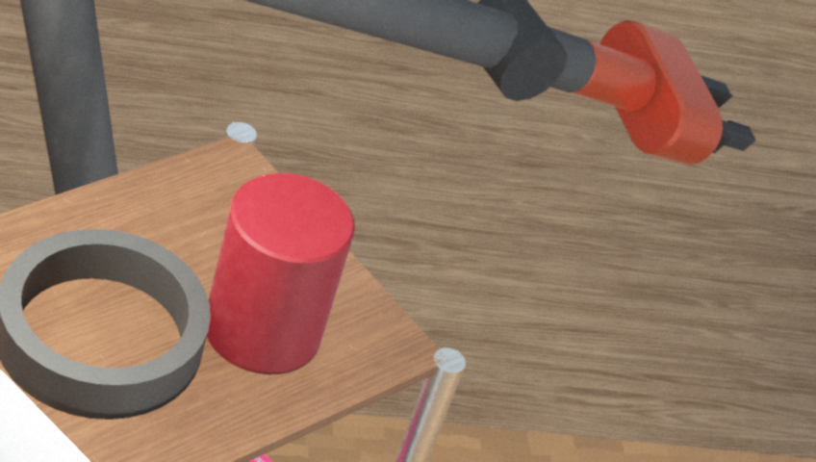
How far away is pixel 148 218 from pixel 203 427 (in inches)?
5.26

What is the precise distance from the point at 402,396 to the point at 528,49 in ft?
4.227

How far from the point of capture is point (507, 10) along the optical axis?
134.5 cm

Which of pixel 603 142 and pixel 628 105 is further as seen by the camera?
pixel 603 142

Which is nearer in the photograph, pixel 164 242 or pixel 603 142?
pixel 164 242

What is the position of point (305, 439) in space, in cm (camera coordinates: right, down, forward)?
(-9.1, 18.4, 162.0)

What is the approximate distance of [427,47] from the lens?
1.285m

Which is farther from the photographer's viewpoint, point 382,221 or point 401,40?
point 382,221

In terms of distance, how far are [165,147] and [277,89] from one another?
24.8cm

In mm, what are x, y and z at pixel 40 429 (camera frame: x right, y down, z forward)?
(-114, 62, 571)

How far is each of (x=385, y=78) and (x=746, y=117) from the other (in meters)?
0.652

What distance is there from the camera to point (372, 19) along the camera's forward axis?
123.0cm

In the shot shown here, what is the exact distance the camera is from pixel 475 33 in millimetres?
1298

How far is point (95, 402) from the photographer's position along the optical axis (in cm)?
80.8

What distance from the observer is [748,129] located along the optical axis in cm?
153.9

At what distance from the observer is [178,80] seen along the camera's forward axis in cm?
291.8

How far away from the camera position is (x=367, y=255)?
8.981 feet
